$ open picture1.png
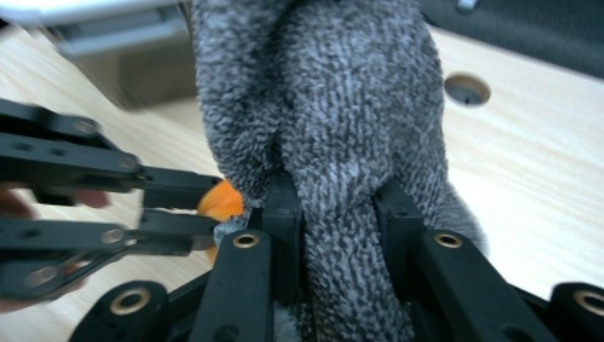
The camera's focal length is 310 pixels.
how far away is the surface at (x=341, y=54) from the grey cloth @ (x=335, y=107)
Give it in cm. About 1.3 cm.
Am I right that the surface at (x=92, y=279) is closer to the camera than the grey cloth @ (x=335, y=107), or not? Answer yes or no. No.
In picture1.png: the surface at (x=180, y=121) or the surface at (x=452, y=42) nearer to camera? The surface at (x=180, y=121).
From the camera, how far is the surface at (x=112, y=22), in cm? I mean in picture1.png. About 22.6 cm.
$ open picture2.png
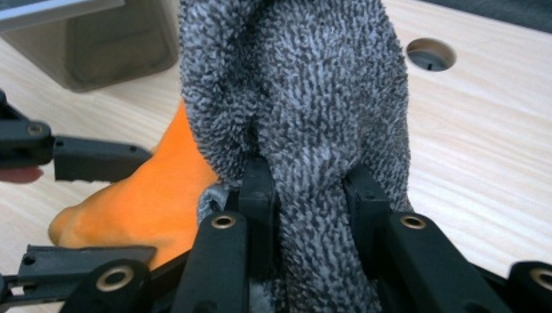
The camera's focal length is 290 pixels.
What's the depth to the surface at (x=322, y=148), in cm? About 7.7 cm.
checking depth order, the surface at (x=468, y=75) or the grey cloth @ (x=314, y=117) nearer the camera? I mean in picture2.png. The grey cloth @ (x=314, y=117).
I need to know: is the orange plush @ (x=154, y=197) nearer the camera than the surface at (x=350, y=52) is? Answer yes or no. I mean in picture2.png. No.
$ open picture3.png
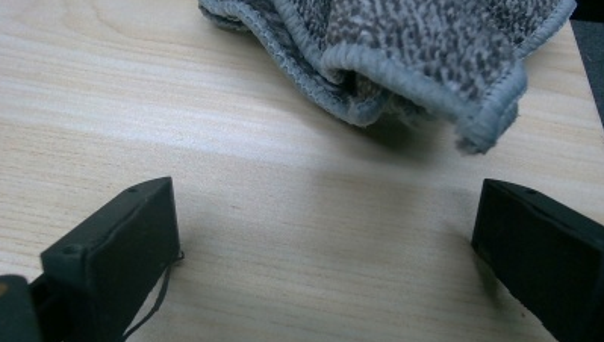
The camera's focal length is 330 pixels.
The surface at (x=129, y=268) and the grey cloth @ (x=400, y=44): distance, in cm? About 6.9 cm.
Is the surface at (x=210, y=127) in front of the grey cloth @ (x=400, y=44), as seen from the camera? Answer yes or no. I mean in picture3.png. No.
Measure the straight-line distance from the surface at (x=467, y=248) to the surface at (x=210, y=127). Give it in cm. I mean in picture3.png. About 9.4 cm.
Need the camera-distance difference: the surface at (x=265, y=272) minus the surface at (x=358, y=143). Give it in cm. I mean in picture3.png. About -2.1 cm.
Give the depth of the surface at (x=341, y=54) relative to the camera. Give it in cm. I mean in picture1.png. About 7.5 cm.
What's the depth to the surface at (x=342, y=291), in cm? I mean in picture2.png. About 7.1 cm.
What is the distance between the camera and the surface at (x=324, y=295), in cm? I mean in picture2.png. About 7.1 cm.
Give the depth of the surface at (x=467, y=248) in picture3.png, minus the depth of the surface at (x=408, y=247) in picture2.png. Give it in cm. 4.1 cm.
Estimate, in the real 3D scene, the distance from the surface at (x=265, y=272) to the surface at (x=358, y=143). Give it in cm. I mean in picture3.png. About 5.4 cm.
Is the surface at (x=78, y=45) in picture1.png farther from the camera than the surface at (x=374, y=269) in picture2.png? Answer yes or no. Yes.
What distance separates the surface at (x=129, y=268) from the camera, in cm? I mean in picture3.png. About 6.4 cm.
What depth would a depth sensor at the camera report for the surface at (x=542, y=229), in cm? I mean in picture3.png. About 6.9 cm.
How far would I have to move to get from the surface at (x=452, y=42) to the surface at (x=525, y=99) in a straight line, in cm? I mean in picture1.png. About 11.1 cm.
